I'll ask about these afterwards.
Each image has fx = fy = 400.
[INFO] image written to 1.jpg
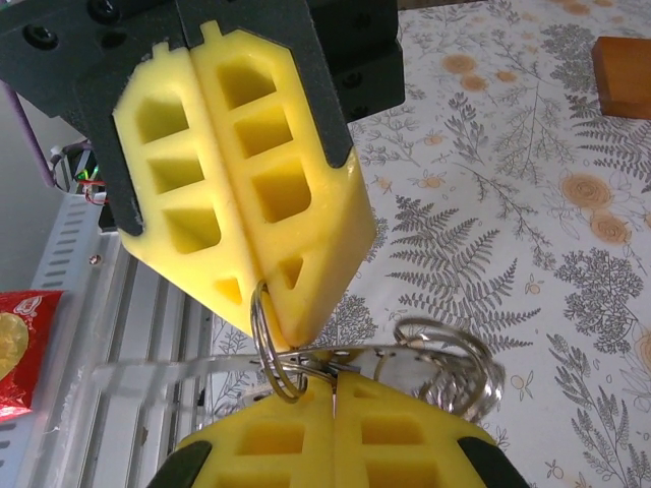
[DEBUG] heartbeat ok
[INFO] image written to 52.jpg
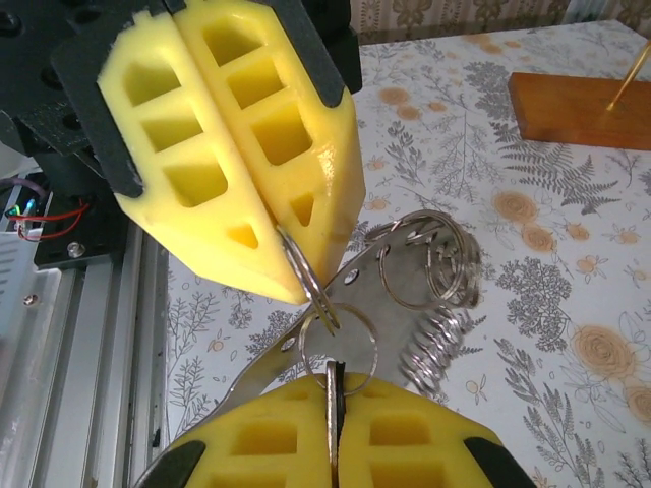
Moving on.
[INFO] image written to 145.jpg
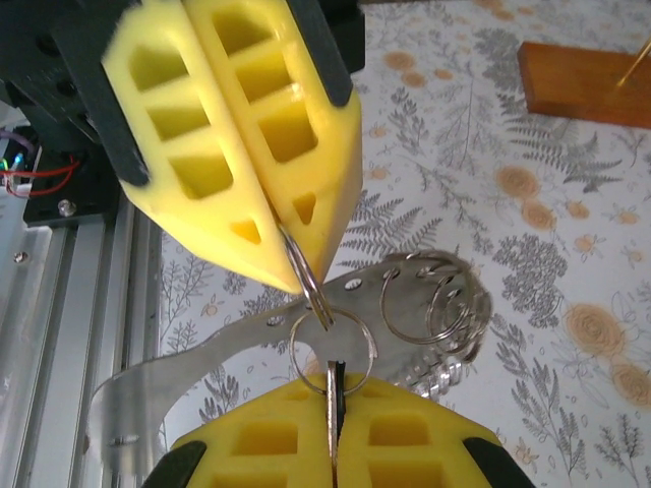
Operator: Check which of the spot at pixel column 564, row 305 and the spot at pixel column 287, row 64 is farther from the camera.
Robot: That's the spot at pixel column 564, row 305.
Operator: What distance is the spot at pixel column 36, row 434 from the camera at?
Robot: Somewhere near 23.7 cm.
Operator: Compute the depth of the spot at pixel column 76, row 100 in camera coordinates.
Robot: Around 11.4 cm.
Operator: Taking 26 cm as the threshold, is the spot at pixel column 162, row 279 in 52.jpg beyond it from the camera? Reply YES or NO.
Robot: YES
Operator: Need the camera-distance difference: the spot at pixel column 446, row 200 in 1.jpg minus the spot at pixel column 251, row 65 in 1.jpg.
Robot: 26.6 cm behind.
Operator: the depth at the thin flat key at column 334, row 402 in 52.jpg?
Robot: Its depth is about 7.3 cm.
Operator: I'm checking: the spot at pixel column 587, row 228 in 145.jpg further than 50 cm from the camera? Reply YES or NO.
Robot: NO
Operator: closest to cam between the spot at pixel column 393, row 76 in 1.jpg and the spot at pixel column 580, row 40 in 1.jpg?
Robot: The spot at pixel column 393, row 76 in 1.jpg, by the look of it.
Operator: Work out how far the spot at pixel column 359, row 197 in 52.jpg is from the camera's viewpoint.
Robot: The depth is 9.3 cm.
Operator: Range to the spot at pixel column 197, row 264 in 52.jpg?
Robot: Around 8.2 cm.
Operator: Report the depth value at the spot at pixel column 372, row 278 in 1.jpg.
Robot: It's 30.8 cm away.
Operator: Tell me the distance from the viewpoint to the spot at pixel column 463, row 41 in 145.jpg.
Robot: Looks like 51.2 cm.
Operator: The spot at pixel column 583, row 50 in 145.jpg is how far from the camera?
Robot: 47.5 cm, roughly.
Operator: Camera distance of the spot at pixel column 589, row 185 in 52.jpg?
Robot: It's 39.4 cm away.
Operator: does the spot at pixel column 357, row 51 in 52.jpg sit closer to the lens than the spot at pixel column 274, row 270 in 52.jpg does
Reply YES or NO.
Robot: NO
